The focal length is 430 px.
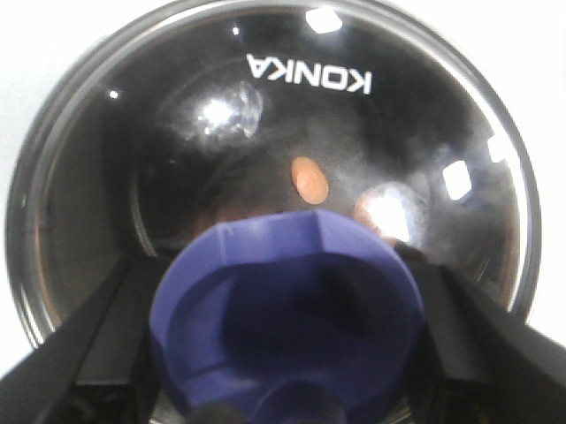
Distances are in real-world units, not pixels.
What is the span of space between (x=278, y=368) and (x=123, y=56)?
0.108 meters

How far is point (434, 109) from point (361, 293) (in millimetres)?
90

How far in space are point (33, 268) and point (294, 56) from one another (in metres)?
0.111

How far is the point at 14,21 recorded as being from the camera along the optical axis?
22.1cm

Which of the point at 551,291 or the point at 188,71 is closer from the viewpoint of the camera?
the point at 188,71

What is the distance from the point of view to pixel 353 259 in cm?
8.4

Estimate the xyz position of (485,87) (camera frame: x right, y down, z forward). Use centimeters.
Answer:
(6.8, -3.5, 14.7)

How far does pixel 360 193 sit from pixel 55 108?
11.2cm

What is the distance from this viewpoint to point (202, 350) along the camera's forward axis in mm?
88

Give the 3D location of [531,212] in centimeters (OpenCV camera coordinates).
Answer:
(8.2, 0.7, 14.5)

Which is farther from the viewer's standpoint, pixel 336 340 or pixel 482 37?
pixel 482 37

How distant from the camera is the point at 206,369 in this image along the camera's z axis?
0.088 metres

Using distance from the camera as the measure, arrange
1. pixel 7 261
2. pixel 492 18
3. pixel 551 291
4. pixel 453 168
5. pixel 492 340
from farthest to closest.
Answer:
1. pixel 551 291
2. pixel 492 18
3. pixel 453 168
4. pixel 7 261
5. pixel 492 340

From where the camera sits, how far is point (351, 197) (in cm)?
17.5

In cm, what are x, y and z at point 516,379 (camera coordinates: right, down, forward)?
(3.9, 3.2, 7.4)

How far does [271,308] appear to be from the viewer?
0.300ft

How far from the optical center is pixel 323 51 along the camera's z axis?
15.0cm

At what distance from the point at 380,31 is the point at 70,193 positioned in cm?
11.5

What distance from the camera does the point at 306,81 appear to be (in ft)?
0.519

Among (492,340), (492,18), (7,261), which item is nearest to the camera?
(492,340)

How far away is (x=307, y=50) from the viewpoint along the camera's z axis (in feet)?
0.493
